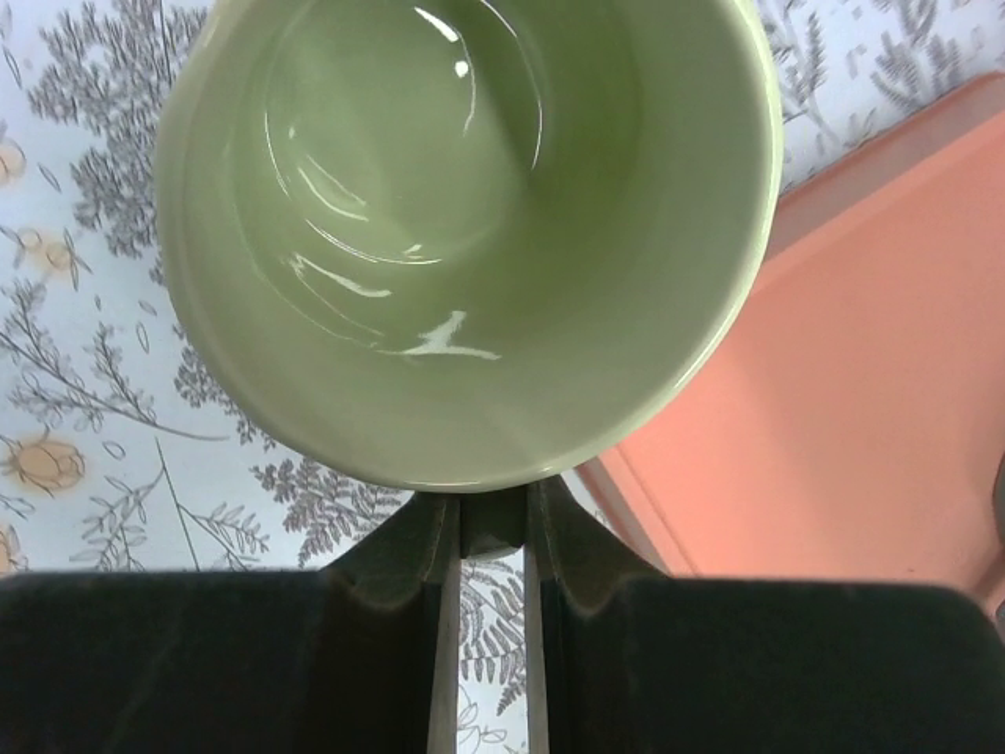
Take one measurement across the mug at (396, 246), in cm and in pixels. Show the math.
Actual span ≈ 8.6 cm
Opposite edges: (160, 246), (763, 246)
Span in the image = 763 - 160 = 603 px
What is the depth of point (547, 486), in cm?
11.5
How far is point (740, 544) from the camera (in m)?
0.241
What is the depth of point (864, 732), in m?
0.029
